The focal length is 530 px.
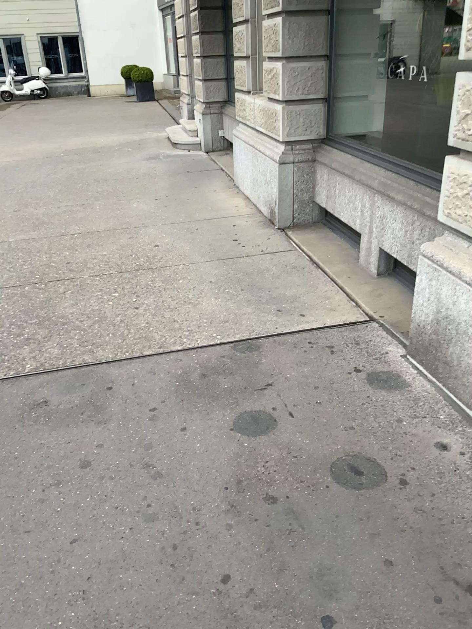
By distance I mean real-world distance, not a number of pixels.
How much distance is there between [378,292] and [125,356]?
5.28 ft

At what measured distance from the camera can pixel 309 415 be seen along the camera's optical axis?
7.26ft

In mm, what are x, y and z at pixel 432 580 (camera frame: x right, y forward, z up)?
(555, 1476, -765)

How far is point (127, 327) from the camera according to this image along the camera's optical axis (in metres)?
3.13

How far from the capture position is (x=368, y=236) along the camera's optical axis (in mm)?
3641

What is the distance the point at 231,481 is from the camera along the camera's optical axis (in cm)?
188

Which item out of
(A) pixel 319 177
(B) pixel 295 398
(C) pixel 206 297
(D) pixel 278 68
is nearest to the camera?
(B) pixel 295 398

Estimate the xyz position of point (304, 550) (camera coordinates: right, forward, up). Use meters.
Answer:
(0.21, 1.59, -0.74)

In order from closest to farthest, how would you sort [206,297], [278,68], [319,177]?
[206,297], [278,68], [319,177]

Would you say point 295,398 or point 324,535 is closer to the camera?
point 324,535

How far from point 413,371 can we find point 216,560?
1325 millimetres

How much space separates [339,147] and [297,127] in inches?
16.3

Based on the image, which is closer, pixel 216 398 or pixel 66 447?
pixel 66 447

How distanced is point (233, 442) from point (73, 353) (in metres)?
1.23

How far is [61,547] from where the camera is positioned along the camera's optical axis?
166cm

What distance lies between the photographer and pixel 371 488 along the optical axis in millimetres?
1801

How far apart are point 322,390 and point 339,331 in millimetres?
594

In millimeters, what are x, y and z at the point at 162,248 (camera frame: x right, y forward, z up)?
(-594, 4297, 486)

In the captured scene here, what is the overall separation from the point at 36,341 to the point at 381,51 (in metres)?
3.51

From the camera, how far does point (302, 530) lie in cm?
166

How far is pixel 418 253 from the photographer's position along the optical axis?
9.30 ft

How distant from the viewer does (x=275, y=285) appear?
3.51 m
